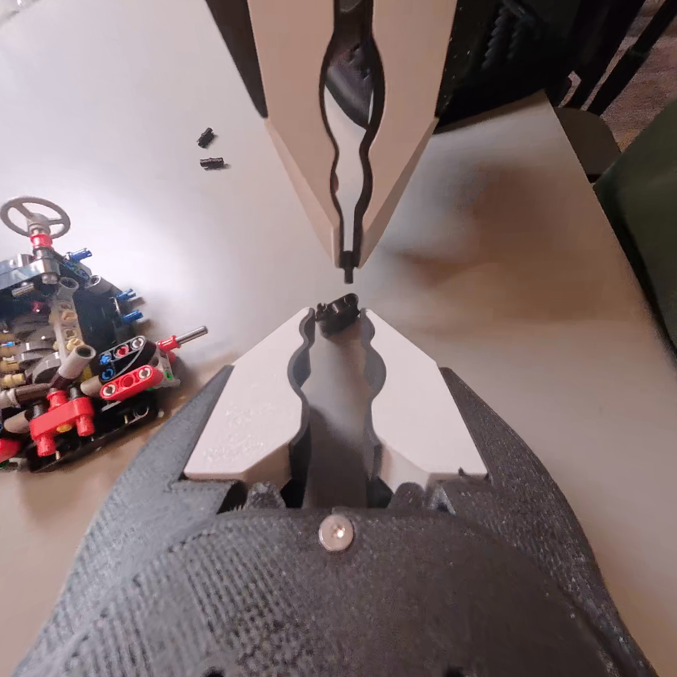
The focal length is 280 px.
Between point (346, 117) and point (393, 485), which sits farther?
point (346, 117)

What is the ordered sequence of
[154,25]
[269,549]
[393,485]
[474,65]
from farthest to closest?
1. [154,25]
2. [474,65]
3. [393,485]
4. [269,549]

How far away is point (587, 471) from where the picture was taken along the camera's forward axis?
5.35 inches

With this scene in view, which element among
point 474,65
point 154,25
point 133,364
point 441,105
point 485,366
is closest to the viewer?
point 441,105

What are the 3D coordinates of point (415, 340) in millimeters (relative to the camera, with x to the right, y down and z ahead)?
(44, 1, 160)

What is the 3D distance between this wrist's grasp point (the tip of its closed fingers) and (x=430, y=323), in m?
0.054

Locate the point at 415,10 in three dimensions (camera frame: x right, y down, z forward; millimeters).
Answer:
(23, -97, 84)

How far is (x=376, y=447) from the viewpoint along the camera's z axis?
0.232ft

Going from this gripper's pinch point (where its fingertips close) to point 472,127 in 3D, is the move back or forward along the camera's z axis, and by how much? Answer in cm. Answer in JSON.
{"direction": "forward", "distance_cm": 6.5}

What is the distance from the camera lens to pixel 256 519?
0.052 m

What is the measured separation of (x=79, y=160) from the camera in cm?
21.1

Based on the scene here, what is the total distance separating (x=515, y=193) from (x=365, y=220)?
0.143 meters

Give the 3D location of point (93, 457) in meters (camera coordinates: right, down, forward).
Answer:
(-0.121, 0.059, 0.141)

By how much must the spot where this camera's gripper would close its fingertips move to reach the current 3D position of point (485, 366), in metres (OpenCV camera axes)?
(0.080, 0.029, 0.002)

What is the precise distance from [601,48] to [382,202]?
0.946 meters

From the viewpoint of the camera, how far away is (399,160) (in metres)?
0.107

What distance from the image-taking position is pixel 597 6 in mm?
487

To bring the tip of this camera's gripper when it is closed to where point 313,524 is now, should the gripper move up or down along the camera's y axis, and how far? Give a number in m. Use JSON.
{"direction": "down", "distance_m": 0.048}

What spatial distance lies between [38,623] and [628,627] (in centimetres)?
24.3

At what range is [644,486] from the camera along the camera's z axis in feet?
0.436

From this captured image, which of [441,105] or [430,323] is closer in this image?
[441,105]

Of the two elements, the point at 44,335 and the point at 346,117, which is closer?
the point at 44,335

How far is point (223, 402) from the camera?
0.265 ft

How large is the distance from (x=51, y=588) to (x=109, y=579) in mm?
133

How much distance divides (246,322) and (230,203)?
0.299 ft

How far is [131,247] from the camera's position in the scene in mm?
184

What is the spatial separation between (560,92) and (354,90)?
79.2 cm
